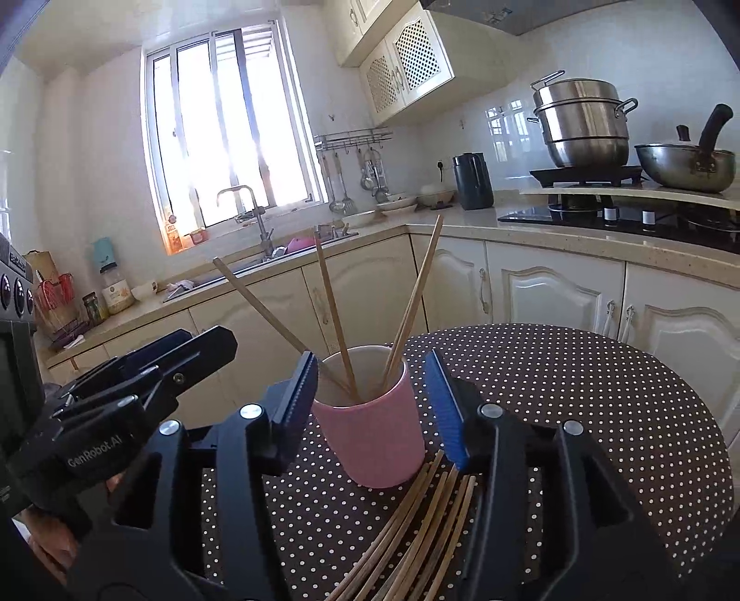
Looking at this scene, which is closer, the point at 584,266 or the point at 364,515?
the point at 364,515

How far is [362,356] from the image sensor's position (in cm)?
23.2

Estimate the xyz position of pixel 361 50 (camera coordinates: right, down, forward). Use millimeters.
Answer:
(-56, -1241, 1129)

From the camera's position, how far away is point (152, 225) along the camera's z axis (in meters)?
1.087

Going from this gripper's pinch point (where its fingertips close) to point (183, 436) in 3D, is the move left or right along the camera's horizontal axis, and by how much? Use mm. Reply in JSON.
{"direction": "left", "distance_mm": 57}

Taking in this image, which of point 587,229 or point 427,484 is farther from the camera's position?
point 587,229

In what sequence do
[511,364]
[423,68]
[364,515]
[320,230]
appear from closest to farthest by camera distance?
[364,515] < [511,364] < [423,68] < [320,230]

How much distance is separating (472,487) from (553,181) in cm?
70.1

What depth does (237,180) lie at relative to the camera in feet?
4.356

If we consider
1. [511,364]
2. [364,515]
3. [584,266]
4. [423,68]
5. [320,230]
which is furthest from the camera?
[320,230]

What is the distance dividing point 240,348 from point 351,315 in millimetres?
412

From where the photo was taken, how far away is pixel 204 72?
1083mm

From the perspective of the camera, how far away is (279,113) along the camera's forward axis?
1336 mm

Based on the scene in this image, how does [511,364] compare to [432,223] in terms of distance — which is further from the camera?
[432,223]

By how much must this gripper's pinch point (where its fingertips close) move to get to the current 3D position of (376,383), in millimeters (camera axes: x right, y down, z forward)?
(2, 43, 92)

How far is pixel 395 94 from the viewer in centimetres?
116.9

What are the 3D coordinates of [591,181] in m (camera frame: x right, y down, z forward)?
(0.526, -0.247, 0.501)

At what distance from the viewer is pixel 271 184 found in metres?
1.409

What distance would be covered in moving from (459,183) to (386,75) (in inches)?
28.57

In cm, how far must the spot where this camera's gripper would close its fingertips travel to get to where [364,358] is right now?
10.5

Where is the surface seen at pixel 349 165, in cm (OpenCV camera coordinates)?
(-12.3, -65.0, 145.9)

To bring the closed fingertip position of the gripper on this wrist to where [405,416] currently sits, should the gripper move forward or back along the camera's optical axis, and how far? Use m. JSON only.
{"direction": "forward", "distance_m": 0.056}

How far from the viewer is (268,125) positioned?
133.1 centimetres

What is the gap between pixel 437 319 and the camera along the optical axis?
109.3 cm

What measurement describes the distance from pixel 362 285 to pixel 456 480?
85.2 cm

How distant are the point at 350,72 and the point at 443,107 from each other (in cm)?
60.4
